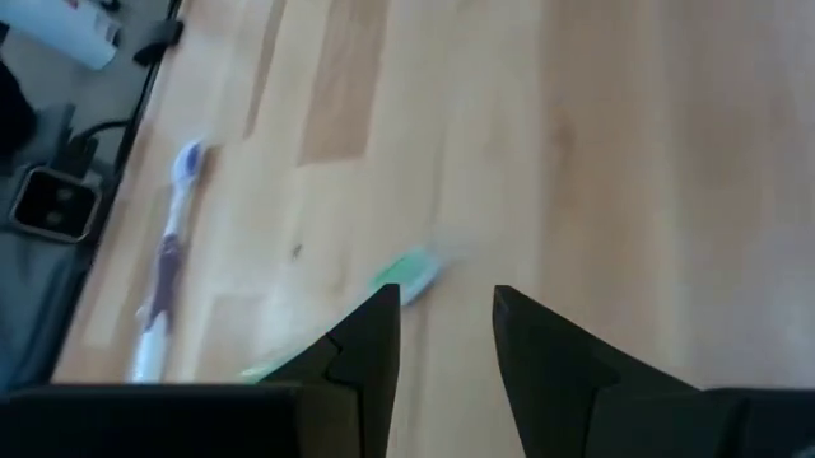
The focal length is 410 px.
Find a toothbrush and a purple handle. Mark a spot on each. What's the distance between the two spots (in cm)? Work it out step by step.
Toothbrush: at (154, 339), depth ≈ 23.0 cm
Purple handle: at (168, 266), depth ≈ 24.8 cm
Difference in the image plane ≈ 3.9 cm
Depth difference = 24.8 - 23.0 = 1.8 cm
Straight-line distance = √(difference in the image plane² + depth difference²) = √(3.9² + 1.8²) = 4.3 cm
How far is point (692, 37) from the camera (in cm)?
15.3
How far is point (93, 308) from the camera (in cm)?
28.3
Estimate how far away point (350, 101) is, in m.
0.23
